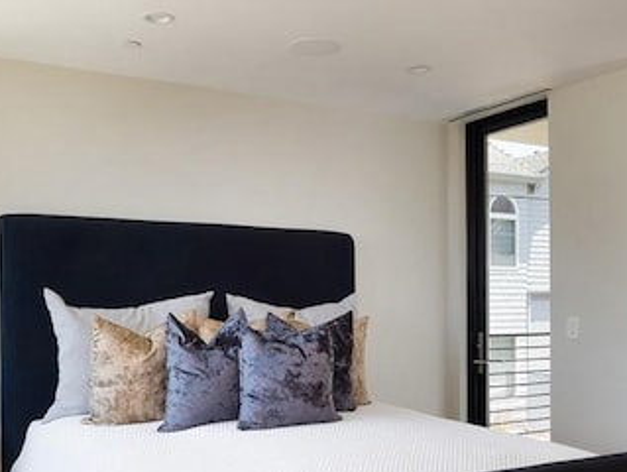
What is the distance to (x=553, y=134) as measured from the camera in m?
4.17

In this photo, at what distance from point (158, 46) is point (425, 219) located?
207cm

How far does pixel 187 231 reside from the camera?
3822 mm

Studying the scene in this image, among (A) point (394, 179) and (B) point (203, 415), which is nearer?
(B) point (203, 415)

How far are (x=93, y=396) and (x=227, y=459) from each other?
38.4 inches

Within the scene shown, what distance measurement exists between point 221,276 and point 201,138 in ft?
2.48

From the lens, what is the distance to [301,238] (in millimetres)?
4165

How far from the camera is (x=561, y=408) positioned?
399cm

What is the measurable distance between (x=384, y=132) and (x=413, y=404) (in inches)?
66.1

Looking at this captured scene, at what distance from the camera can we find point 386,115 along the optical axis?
4.70 meters

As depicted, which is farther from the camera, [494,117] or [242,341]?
[494,117]

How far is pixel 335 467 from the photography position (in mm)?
2181

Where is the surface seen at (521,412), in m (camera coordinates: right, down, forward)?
(1.26, 1.06, 4.45)

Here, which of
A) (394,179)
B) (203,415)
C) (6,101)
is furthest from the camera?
(394,179)

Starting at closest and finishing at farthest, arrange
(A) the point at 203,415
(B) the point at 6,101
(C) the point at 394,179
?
(A) the point at 203,415, (B) the point at 6,101, (C) the point at 394,179

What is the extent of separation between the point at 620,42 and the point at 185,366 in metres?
2.35

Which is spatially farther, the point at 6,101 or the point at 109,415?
the point at 6,101

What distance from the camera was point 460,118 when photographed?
481cm

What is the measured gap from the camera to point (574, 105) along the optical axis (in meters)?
4.06

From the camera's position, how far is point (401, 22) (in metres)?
3.20

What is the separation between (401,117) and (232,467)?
300 centimetres

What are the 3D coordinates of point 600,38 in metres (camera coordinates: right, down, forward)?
(1.24, -0.84, 3.39)

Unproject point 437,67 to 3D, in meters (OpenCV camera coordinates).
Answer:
(0.60, -0.80, 3.79)
